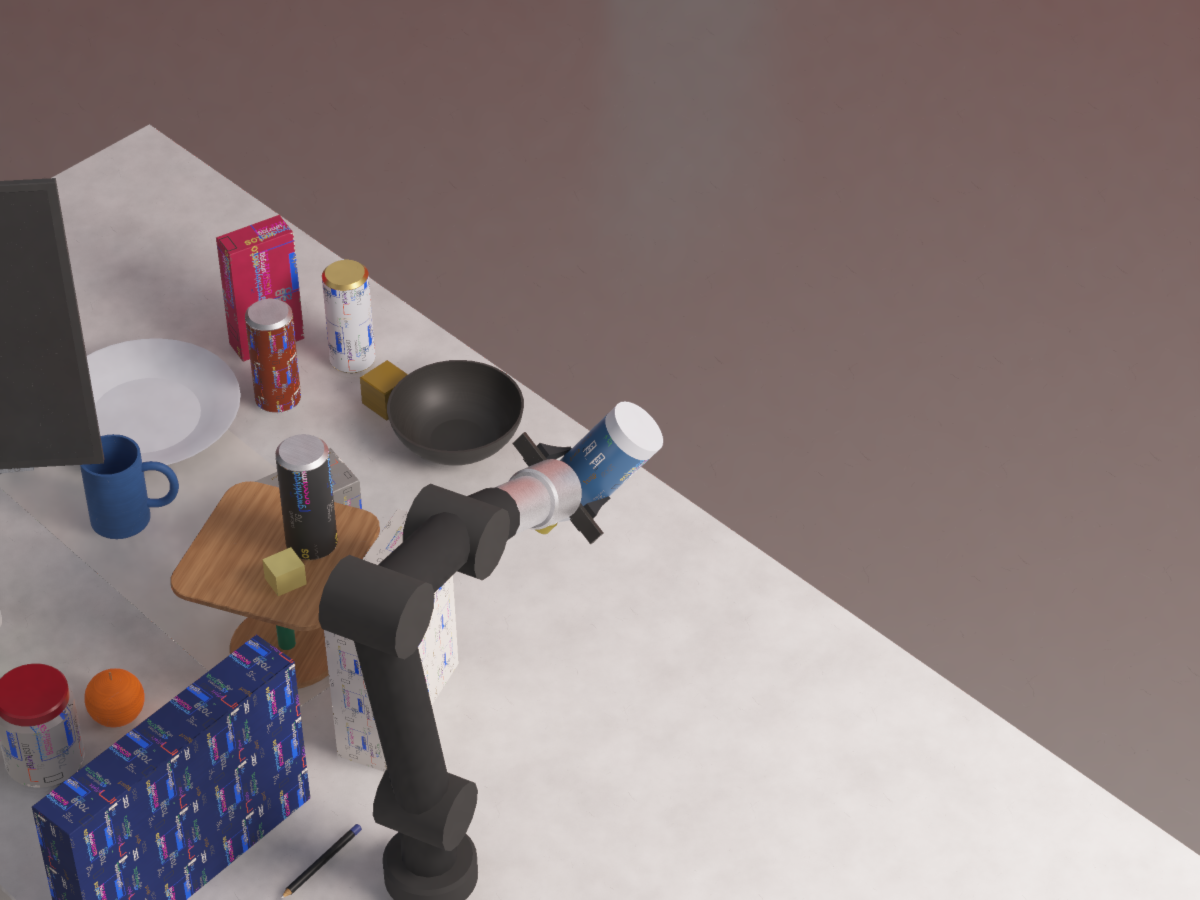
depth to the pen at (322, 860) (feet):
9.6
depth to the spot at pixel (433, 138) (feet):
16.1
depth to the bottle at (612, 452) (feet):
9.6
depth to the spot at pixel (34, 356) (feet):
10.0
